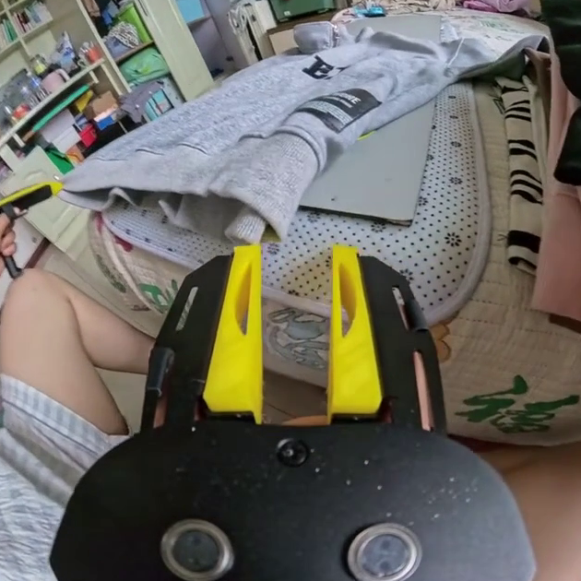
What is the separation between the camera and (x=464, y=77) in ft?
1.071

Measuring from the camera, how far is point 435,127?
283 millimetres

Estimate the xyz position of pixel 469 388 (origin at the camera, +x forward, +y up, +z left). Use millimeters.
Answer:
(230, -110, -187)

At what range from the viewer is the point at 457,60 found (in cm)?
37.3

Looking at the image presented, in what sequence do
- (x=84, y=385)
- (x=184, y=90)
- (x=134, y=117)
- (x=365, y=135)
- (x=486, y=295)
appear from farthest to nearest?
1. (x=184, y=90)
2. (x=134, y=117)
3. (x=84, y=385)
4. (x=365, y=135)
5. (x=486, y=295)

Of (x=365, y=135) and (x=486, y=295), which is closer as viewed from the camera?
(x=486, y=295)

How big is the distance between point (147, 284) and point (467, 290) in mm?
488

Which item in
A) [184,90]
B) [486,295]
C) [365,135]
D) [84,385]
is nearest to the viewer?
[486,295]

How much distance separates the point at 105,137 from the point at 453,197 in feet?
10.451

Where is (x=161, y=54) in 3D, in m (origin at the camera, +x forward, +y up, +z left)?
(1.821, 2.438, 1.424)

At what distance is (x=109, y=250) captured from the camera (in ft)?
1.497

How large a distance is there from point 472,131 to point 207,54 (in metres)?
3.917

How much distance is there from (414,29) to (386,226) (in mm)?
1180

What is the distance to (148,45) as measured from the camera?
5.557 ft

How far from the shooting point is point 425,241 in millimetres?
211

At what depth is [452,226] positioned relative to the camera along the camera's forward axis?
0.206m

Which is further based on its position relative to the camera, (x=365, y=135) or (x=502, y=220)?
(x=365, y=135)

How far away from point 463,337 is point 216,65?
4170mm

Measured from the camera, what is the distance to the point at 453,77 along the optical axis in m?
0.324

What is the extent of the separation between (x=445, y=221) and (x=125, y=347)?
75.8 centimetres

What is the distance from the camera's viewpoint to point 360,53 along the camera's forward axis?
0.501 m

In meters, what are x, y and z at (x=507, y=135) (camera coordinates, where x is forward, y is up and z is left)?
(0.244, 0.207, -0.311)

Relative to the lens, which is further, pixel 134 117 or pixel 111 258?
pixel 134 117
